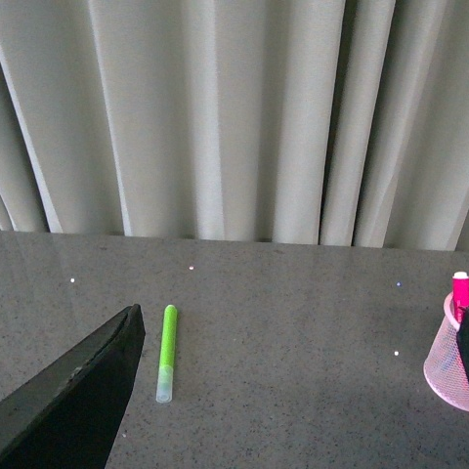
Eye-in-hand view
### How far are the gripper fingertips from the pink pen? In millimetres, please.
326 millimeters

